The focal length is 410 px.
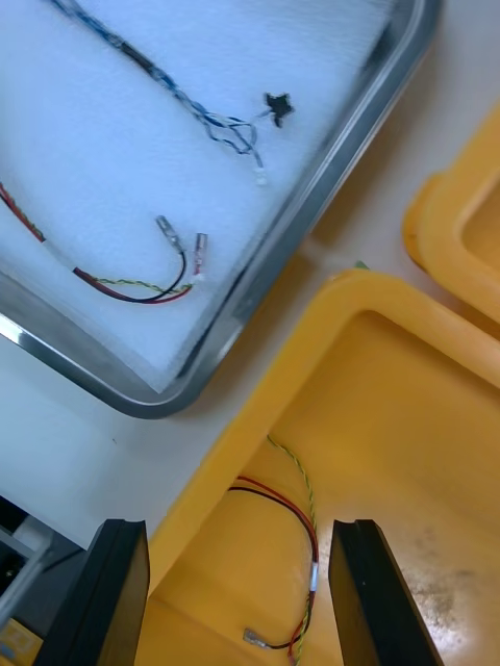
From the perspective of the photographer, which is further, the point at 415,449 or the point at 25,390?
the point at 25,390

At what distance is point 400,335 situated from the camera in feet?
0.734

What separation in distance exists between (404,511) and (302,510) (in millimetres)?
62

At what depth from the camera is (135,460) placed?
10.93 inches

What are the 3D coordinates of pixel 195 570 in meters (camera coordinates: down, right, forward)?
(0.169, -0.033, 0.290)

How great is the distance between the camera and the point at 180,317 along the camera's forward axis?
0.237m

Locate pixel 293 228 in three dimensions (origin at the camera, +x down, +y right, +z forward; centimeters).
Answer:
(-4.8, 2.4, 18.9)

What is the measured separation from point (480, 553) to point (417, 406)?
106mm

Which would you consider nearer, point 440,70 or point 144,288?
point 440,70

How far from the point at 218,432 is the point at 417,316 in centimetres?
15.0

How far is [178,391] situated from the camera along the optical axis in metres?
0.224

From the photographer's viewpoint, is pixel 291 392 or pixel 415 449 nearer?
pixel 291 392

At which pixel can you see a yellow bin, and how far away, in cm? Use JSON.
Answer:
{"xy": [416, 449], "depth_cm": 23.9}

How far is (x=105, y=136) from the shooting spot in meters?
0.218

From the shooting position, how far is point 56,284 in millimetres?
246

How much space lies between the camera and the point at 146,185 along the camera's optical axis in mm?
221

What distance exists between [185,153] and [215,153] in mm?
16

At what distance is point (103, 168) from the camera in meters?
0.223
